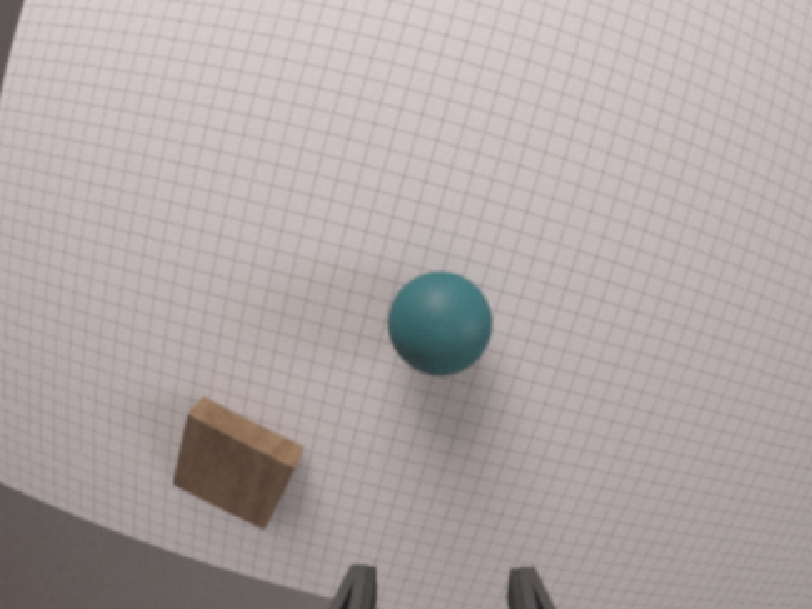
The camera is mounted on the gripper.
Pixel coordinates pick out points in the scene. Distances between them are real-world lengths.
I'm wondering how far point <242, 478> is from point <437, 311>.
~13.2 cm
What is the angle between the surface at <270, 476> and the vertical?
~69°
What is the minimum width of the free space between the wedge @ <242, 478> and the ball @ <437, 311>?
~7.2 cm
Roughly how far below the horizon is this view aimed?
~77°
